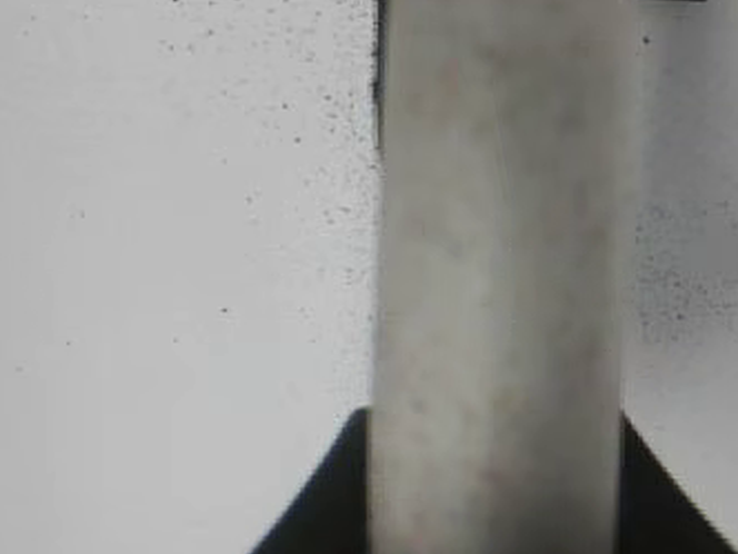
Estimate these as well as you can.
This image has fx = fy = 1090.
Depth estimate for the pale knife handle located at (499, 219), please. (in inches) It's roughly 2.6 inches from the lens.
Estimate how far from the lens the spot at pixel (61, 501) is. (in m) It's about 0.257 metres away.
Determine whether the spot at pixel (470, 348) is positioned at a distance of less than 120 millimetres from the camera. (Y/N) Y
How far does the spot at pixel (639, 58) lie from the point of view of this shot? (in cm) I'd say 20.1 centimetres.
